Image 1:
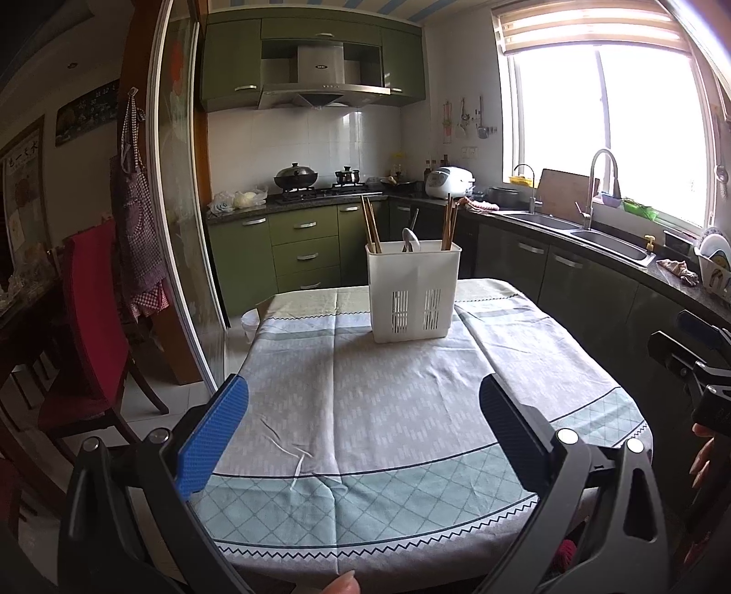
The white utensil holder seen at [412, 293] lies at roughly 42.5 cm from the camera.
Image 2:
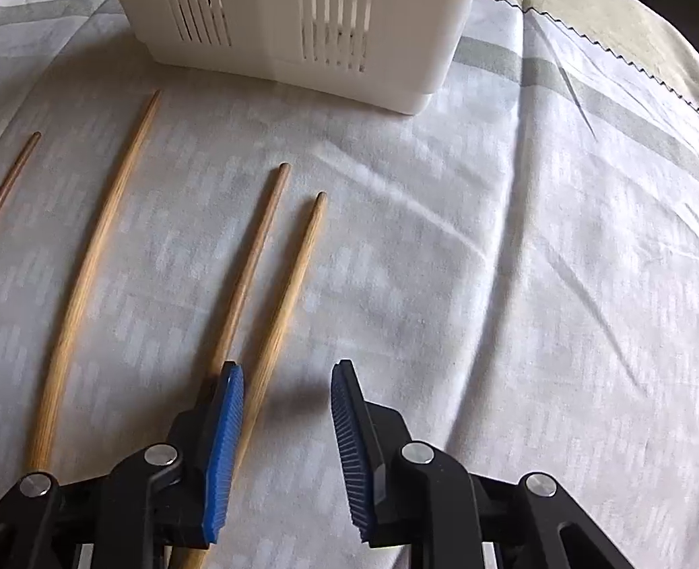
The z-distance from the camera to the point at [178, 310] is 13.3 cm.
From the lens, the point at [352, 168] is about 15.2 cm away.
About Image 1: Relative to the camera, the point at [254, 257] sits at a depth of 172.7 cm.
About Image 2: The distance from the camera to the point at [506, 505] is 7.4 cm.
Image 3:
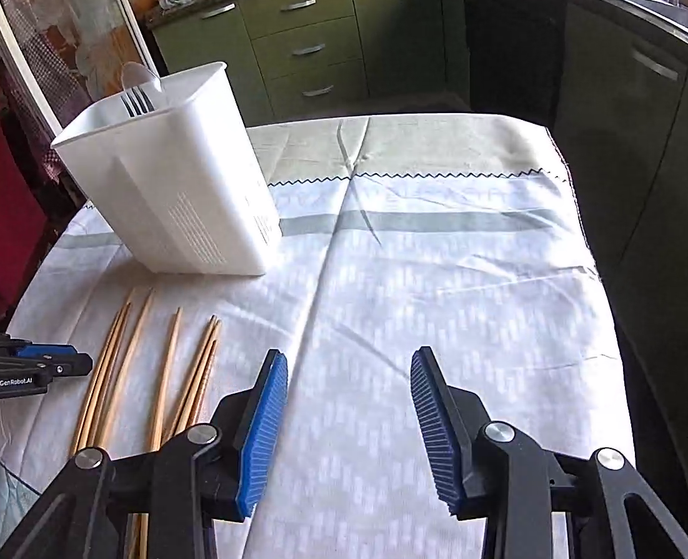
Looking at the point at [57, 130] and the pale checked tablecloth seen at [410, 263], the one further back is the point at [57, 130].
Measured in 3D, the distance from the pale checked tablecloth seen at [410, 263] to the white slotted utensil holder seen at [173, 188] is 17.5 cm.
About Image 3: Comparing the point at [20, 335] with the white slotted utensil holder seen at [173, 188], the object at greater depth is the point at [20, 335].
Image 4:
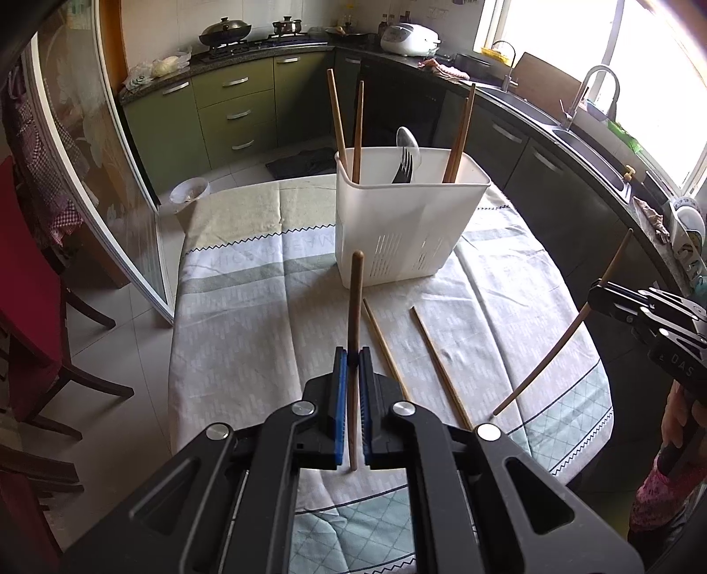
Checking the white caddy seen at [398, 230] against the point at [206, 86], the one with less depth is the white caddy seen at [398, 230].
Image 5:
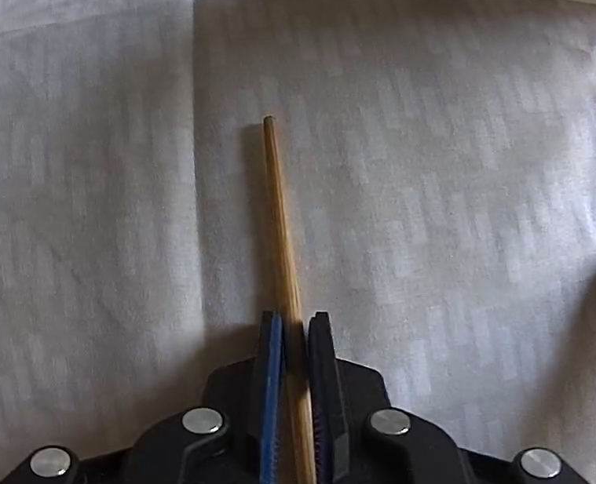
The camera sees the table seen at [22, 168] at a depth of 13.2 cm.
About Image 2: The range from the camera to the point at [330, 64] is 14.0 cm.
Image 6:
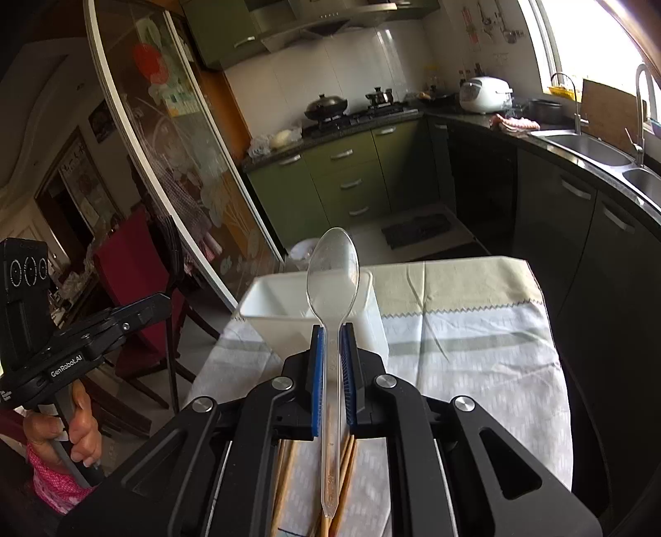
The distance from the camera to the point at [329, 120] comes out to 162.0 cm.
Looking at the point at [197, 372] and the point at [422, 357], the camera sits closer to the point at [422, 357].
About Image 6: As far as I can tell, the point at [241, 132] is 169.4 cm from the camera.
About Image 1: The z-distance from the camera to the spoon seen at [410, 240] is 44.0 cm.
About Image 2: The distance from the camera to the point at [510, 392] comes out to 13.5 cm.
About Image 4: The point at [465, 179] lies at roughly 25.1 cm from the camera.
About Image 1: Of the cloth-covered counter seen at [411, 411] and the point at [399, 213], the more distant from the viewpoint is the point at [399, 213].
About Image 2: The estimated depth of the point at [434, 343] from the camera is 13.8 cm.
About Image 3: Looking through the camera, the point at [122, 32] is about 105.9 cm away.
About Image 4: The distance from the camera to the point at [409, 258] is 29.8 cm.
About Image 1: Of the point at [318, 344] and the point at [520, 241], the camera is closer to the point at [318, 344].
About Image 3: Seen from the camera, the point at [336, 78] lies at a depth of 161.2 cm.
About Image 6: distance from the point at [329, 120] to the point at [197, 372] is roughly 194.3 cm
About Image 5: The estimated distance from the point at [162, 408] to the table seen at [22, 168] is 8.4 cm.
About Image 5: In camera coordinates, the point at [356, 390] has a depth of 8.6 cm.
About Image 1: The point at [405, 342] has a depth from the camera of 46.5 cm.
